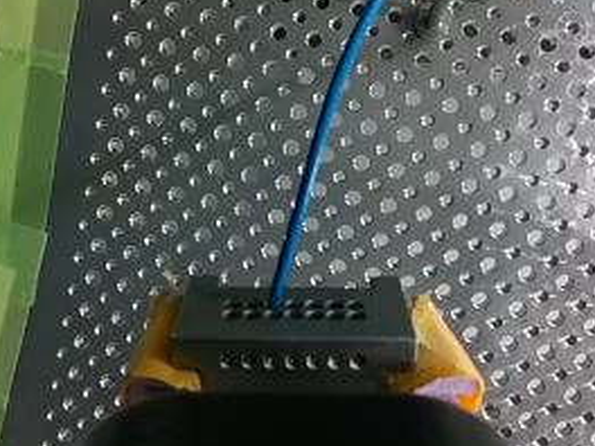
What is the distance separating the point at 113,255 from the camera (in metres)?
0.397

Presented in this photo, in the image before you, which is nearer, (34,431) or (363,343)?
(363,343)

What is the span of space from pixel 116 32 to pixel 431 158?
0.190m

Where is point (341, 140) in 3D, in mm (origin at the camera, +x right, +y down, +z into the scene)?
(24, -46, 376)

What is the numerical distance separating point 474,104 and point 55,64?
0.236m

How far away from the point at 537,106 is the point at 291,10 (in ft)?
0.461

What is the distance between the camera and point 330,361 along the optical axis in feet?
0.389

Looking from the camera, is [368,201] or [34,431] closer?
[368,201]

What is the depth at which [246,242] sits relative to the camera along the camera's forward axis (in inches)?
15.25

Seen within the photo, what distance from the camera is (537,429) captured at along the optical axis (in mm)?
382

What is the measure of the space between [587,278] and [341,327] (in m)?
0.290

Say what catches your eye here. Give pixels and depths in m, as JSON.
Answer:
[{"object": "connector", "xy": [294, 325], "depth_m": 0.120}]

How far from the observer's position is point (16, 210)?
15.75 inches

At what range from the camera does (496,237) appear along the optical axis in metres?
0.372

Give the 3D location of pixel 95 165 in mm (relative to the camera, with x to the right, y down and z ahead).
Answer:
(-117, -33, 392)

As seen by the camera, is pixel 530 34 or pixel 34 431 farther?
pixel 34 431

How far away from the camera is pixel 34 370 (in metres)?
0.411

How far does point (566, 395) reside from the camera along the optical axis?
38.1cm
